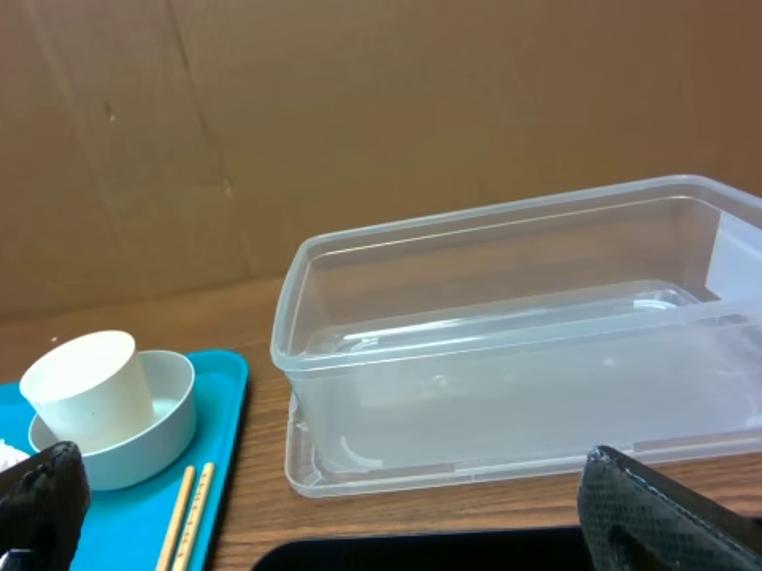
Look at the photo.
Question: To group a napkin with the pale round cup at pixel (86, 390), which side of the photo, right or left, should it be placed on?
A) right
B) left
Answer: B)

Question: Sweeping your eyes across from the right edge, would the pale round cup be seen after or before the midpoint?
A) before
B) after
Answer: B)

